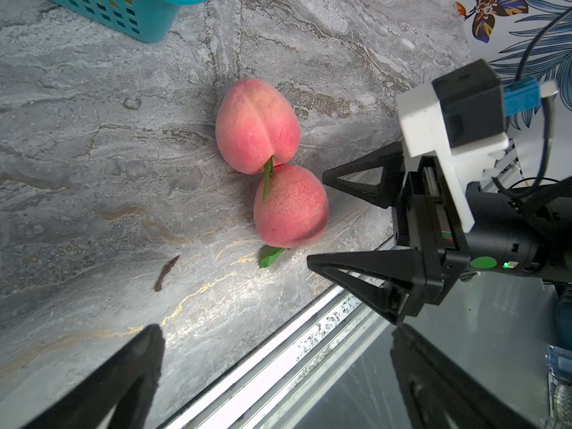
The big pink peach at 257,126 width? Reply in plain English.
2.7 inches, roughly.
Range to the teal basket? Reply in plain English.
Looks like 7.3 inches.
